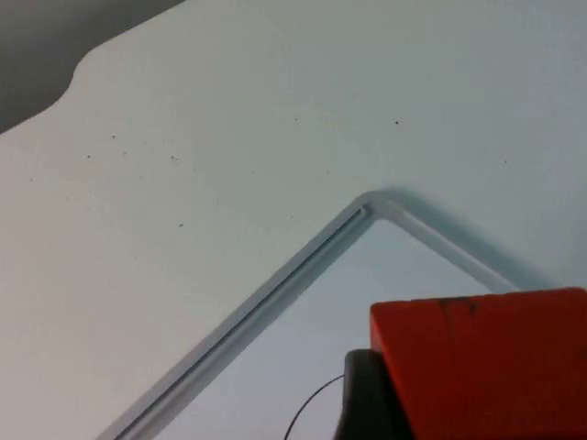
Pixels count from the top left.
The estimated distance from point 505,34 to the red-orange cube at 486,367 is 41 centimeters.
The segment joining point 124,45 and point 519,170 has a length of 29 centimeters.
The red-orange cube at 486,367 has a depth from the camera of 10 centimeters.
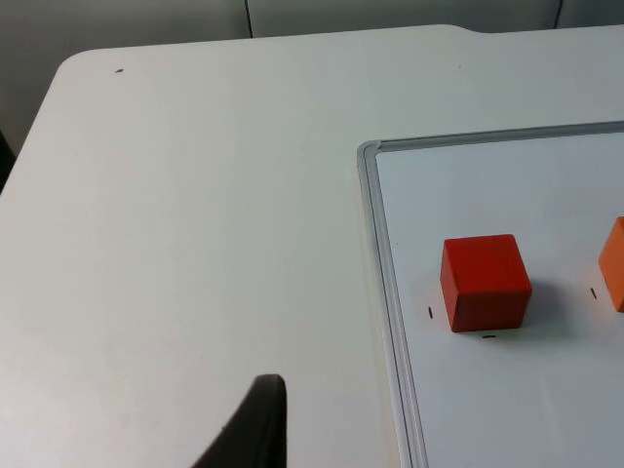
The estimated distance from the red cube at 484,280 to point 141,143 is 39 centimeters.
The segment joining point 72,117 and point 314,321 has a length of 39 centimeters.
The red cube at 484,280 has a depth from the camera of 41 centimeters.
